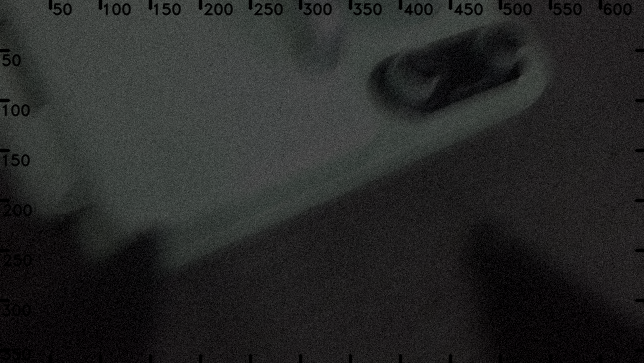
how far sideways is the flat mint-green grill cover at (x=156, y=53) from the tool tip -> left: 0.088 metres
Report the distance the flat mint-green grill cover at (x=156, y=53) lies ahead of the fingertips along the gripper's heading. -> 0.218 metres
